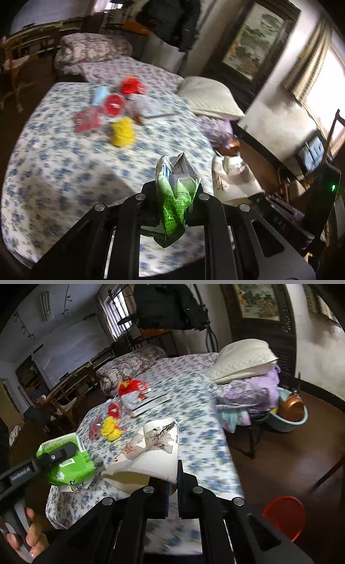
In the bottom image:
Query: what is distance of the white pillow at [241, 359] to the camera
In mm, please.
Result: Roughly 431mm from the viewpoint.
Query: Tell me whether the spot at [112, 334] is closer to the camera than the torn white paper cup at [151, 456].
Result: No.
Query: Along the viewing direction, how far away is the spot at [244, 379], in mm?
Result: Its depth is about 458mm.
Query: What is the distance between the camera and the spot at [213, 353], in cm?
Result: Its depth is about 97.2cm.
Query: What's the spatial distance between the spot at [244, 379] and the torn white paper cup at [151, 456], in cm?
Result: Straight line: 52.3cm.
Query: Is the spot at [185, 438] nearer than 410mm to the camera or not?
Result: Yes.
